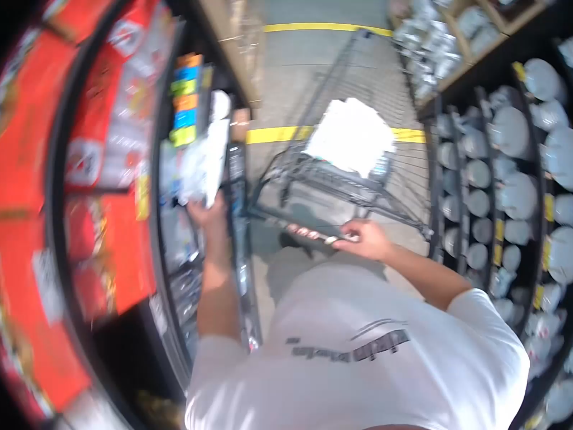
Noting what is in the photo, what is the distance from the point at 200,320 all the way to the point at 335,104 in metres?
0.972

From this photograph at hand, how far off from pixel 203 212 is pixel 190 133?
1.143 feet

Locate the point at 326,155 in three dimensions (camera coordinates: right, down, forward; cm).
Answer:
(17.3, -26.3, 92.8)

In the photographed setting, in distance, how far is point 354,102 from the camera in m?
0.902

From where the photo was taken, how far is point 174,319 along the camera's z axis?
17.92 inches

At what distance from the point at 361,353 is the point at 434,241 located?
1426 millimetres

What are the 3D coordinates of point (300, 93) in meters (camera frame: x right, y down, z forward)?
(0.085, -0.850, 1.371)

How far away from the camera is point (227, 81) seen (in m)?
0.915

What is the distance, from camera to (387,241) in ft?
1.436

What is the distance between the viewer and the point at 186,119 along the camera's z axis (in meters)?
0.628

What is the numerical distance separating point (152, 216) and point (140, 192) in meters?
0.068

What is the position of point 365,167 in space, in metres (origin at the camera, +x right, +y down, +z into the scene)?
(0.351, -0.215, 0.920)

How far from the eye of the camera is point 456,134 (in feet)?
3.074

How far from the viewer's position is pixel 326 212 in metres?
1.318

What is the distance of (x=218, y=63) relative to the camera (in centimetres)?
78.5

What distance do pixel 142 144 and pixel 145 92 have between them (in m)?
0.136

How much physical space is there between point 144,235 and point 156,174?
0.464ft

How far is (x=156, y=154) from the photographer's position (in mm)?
442
